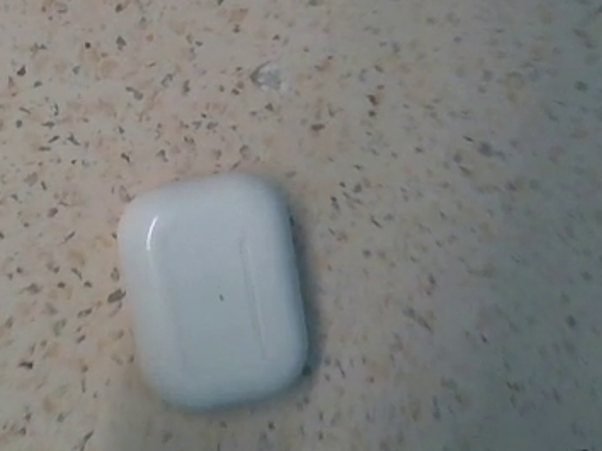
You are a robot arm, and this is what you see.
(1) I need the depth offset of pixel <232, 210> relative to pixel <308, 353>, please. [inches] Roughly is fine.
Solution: -1 inch.
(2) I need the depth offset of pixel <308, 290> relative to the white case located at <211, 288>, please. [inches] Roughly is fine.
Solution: 1 inch.
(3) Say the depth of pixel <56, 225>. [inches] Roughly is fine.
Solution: 7 inches.
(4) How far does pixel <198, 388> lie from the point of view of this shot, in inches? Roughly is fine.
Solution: 6 inches.
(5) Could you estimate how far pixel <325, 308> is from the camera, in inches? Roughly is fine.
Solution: 8 inches.
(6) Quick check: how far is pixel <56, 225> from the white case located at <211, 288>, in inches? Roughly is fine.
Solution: 2 inches.
